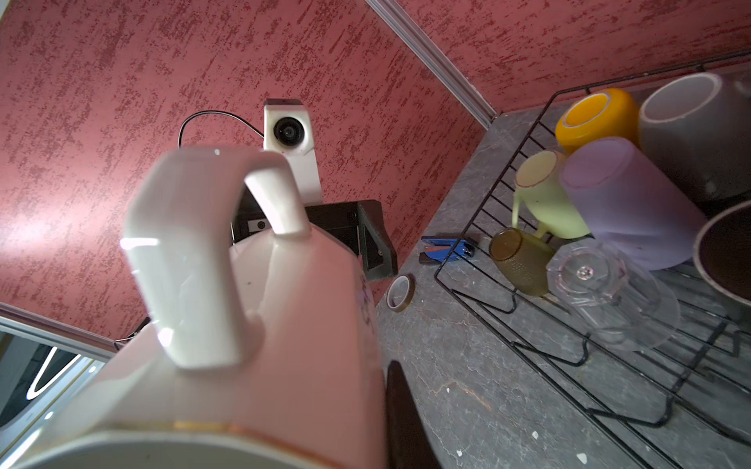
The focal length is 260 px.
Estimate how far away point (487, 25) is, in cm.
52.9
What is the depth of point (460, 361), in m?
0.45
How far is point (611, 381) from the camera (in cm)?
28.5
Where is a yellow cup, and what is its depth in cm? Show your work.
Location: (541, 192)
Edge pixels: (529, 158), (552, 234)
Apparent size = √((552 - 529)² + (234 - 158)²) = 79 px
Actual size ≈ 10.8 cm
Distance from the camera = focal length · actual size / apparent size = 260 · 10.8 / 79 = 35.5 cm
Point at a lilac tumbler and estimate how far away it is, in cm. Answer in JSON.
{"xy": [637, 212], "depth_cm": 24.1}
